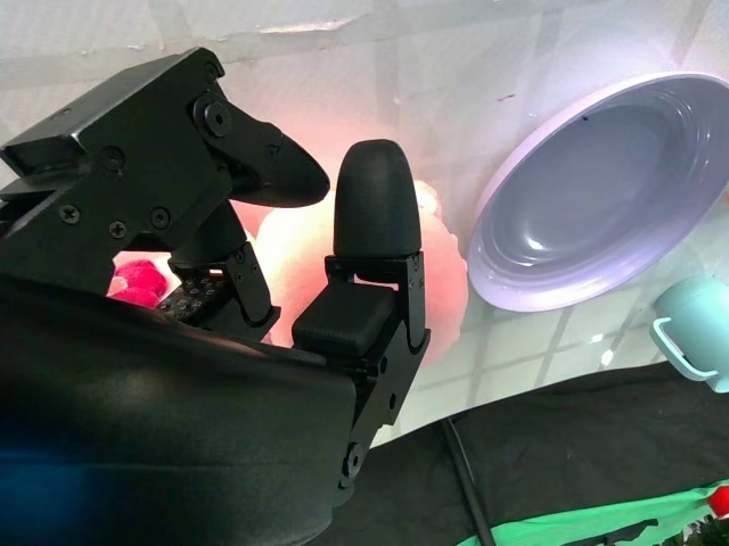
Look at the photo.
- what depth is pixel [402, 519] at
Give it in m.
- ~0.879 m
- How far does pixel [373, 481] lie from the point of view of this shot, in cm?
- ~93.3 cm
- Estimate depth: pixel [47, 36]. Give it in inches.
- ~6.9 in
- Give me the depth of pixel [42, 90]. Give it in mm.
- ~188 mm
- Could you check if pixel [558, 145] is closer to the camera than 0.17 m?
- nope
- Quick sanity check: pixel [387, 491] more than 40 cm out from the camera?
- yep
